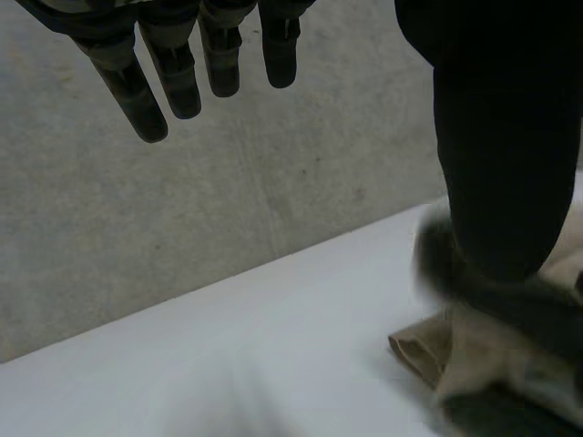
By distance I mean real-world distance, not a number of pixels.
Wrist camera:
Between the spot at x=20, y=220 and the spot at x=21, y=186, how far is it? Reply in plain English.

I get 5.5 centimeters.

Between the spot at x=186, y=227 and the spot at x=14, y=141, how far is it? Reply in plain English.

I get 29.1 centimeters.

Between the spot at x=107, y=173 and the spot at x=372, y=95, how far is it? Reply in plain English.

I get 53.6 centimeters.

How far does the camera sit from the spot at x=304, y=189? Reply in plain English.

Looks like 72.5 centimeters.

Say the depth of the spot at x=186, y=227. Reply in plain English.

65.3 centimeters from the camera.

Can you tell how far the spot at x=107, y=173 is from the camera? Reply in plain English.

Depth: 59.6 centimeters.

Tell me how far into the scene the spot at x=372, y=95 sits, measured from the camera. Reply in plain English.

75.0 centimeters from the camera.

